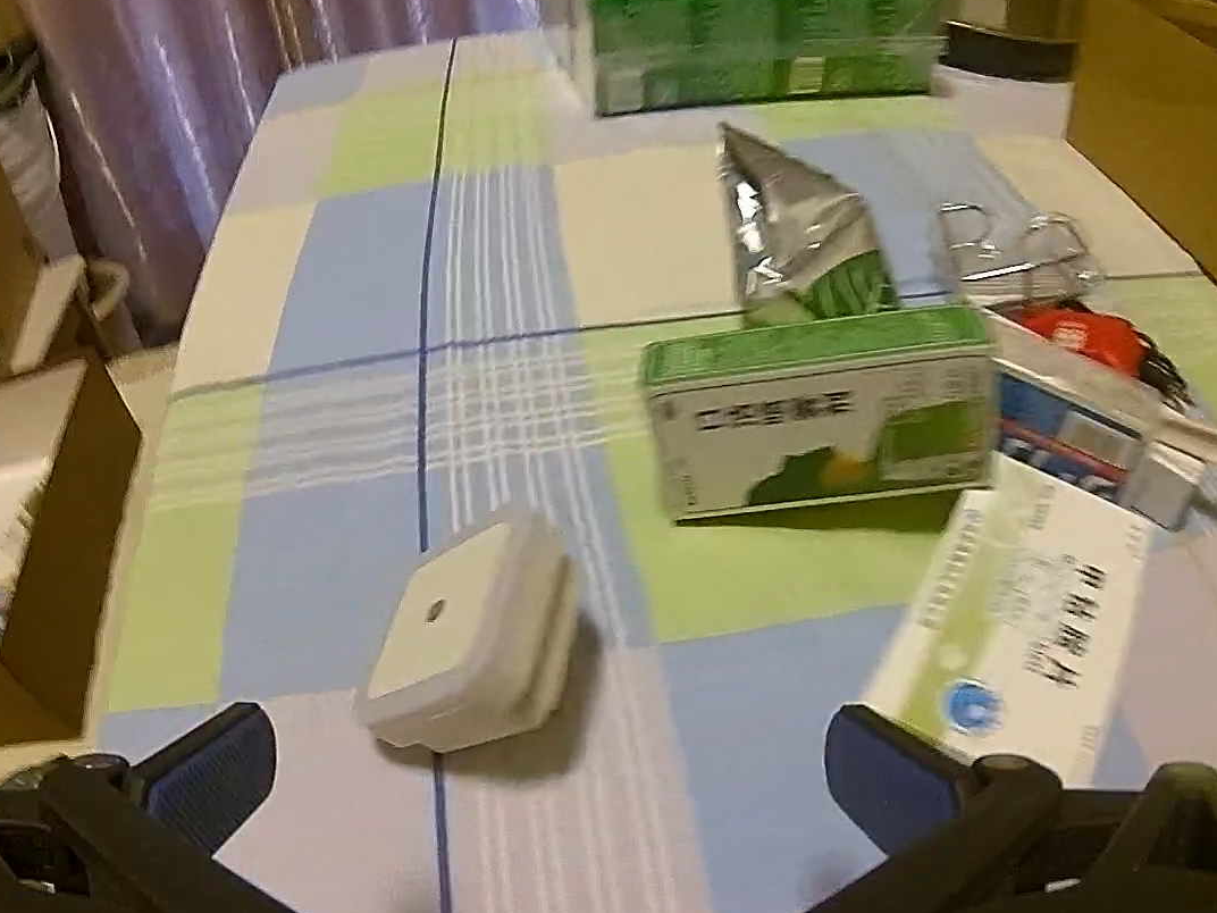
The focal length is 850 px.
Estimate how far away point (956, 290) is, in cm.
37.2
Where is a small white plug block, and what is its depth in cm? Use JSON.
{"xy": [472, 645], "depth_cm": 21.1}
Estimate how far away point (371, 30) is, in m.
1.346
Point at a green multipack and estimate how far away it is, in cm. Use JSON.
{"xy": [748, 27], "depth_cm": 48.9}
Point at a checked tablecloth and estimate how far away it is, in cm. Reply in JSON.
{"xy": [340, 418], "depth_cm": 35.9}
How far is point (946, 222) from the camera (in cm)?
37.4
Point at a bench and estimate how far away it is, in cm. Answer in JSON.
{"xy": [364, 261], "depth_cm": 43.9}
